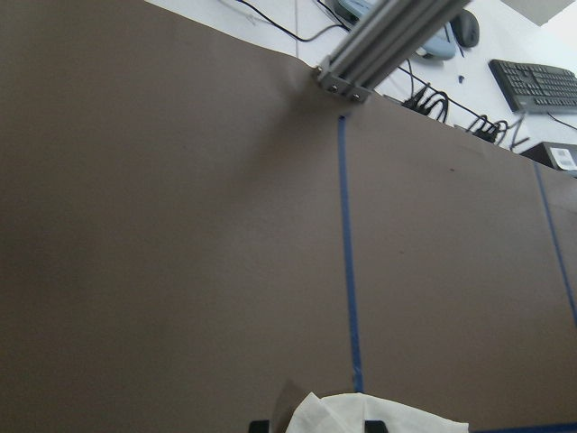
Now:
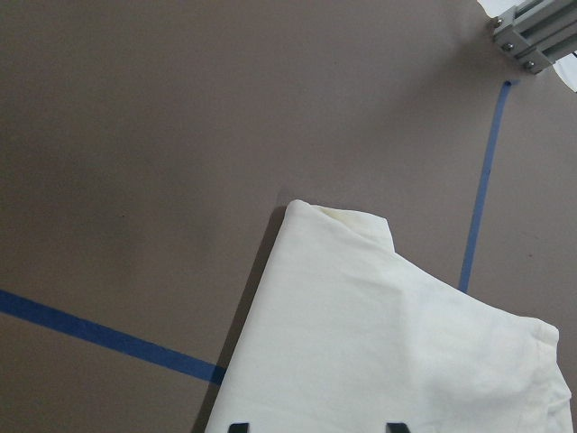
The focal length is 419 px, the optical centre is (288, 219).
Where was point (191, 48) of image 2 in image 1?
out of view
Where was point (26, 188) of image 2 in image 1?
out of view
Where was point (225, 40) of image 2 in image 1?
out of view
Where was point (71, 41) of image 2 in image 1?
out of view
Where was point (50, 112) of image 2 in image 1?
out of view
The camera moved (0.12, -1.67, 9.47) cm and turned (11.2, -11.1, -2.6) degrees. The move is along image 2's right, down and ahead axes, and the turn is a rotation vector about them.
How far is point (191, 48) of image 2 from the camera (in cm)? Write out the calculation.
Match in image 1: out of view, so can't triangulate
Estimated depth ≈ 28.1 cm
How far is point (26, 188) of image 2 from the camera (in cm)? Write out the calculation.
Match in image 1: out of view, so can't triangulate
Estimated depth ≈ 22.5 cm
